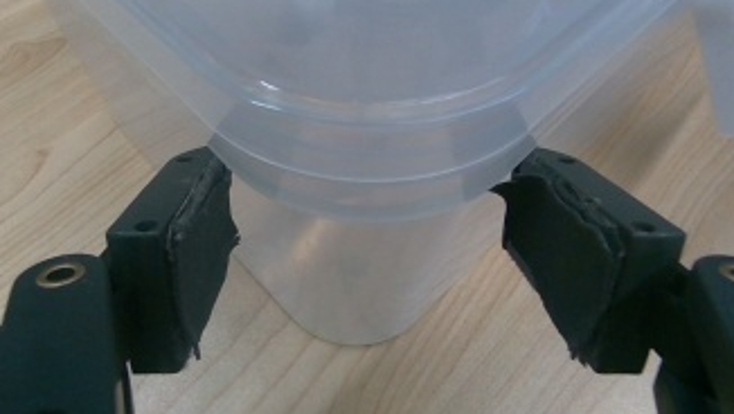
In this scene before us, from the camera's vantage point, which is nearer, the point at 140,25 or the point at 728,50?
the point at 140,25

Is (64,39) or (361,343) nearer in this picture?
(361,343)

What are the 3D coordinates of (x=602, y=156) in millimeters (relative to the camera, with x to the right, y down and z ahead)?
(98, -21, 210)

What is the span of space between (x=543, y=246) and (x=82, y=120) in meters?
0.205

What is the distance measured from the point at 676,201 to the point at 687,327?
15.1cm

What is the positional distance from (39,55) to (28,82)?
0.065 feet

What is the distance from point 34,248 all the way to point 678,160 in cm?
25.9

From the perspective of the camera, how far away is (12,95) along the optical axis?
0.216 meters

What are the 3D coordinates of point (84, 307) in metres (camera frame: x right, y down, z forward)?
(-0.038, 0.013, 0.063)

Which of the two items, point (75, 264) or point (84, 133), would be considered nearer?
point (75, 264)

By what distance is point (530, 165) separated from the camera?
0.322 ft

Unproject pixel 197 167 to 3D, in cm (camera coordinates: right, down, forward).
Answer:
(-3.3, -0.8, 9.2)

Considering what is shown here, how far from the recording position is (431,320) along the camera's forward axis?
168mm

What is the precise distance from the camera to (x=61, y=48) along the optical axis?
23.5 centimetres

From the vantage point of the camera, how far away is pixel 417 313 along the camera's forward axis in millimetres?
164

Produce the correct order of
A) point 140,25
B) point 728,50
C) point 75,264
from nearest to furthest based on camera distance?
point 75,264 < point 140,25 < point 728,50

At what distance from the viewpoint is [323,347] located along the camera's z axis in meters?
0.161

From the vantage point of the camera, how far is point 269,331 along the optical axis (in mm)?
163

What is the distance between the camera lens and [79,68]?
0.228 metres

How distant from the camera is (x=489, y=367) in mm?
161

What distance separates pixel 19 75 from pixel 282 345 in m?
0.190

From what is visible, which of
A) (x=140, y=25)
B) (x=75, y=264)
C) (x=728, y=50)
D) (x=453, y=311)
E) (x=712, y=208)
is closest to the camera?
(x=75, y=264)

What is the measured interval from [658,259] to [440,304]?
0.333 ft
